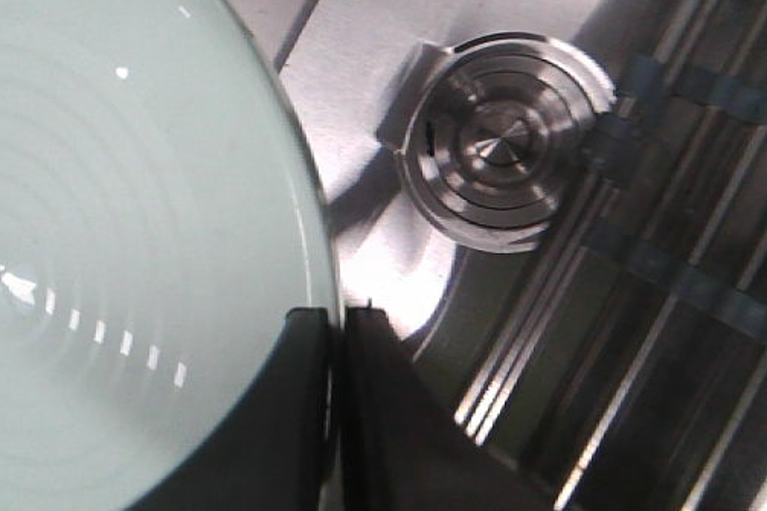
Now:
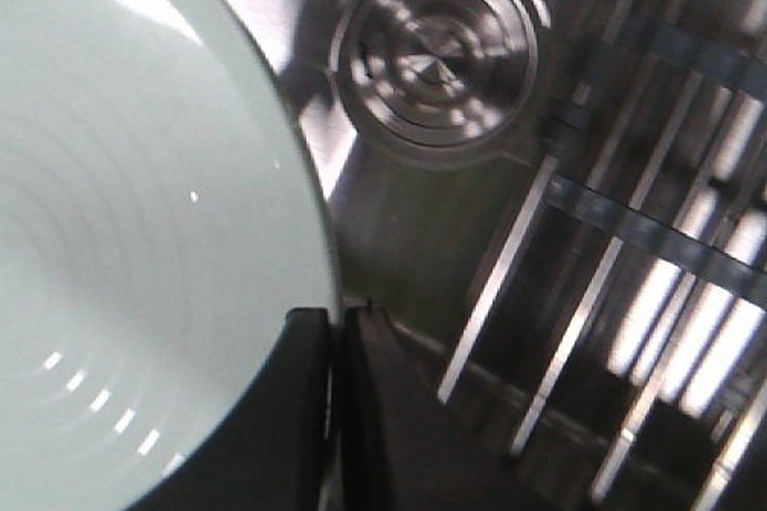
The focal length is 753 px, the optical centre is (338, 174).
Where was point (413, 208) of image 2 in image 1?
[468, 290]
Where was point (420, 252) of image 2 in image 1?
[471, 337]
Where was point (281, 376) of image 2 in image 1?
on the gripper
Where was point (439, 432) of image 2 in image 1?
on the gripper
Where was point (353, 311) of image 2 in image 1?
on the gripper
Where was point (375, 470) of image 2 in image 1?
on the gripper
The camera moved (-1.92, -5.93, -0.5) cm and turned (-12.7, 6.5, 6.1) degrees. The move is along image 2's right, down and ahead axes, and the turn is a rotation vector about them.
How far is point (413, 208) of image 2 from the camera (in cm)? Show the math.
Match in image 1: (468, 290)
Lens distortion: small
Without the rotation = (468, 290) rotated by (12.7, -6.5, -6.1) degrees = (383, 112)
Shift in y = 112 - 208 = -96 px
Pixels from centre = 112 - 174 = -62 px
Depth = (focal length * move down - pixels from centre * move ahead) / shift = (753 * (-5.93) - (-62) * (-0.5)) / (-96) = (-4465.29 - 31) / (-96) = -4496.29 / (-96) = 46.8 cm
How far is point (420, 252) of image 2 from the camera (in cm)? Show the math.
Match in image 1: (471, 337)
Lens distortion: small
Without the rotation = (471, 337) rotated by (12.7, -6.5, -6.1) degrees = (389, 157)
Shift in y = 157 - 252 = -95 px
Pixels from centre = 157 - 174 = -17 px
Depth = (focal length * move down - pixels from centre * move ahead) / shift = (753 * (-5.93) - (-17) * (-0.5)) / (-95) = (-4465.29 - 8.5) / (-95) = -4473.79 / (-95) = 47.1 cm
